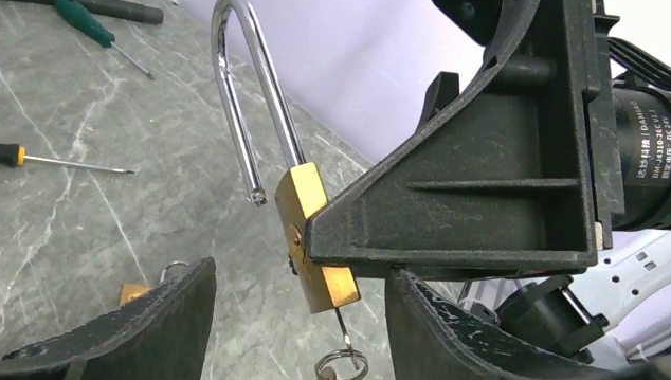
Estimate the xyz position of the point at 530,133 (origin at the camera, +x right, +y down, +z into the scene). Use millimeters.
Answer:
(63, -18, 150)

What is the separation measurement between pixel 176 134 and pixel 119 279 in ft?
0.73

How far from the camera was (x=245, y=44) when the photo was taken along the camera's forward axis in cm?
82.0

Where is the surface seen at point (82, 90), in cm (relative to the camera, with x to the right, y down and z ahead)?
(-29.4, -11.5, 52.2)

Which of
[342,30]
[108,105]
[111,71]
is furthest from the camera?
[342,30]

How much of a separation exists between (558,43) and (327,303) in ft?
0.35

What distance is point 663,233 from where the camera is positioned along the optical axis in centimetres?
41.4

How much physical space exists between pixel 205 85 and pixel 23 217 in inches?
13.58

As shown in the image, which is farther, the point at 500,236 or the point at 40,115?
the point at 40,115

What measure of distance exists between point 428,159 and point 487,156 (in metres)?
0.02

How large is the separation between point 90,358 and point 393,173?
9.5 cm

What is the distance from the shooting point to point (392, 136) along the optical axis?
0.78 metres

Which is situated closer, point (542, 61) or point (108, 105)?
point (542, 61)

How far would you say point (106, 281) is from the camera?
372 mm

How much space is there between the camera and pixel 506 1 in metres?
0.17

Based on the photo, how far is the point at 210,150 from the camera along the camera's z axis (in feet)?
1.84

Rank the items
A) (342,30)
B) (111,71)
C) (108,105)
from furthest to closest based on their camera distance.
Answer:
(342,30)
(111,71)
(108,105)

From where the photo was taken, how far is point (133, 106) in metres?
0.55

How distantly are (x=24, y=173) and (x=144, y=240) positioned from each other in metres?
0.12

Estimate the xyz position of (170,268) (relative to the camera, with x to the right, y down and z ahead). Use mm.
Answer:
(-151, 72, 408)

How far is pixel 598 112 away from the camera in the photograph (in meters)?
0.16

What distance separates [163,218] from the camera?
450 millimetres

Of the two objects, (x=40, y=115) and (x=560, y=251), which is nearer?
(x=560, y=251)
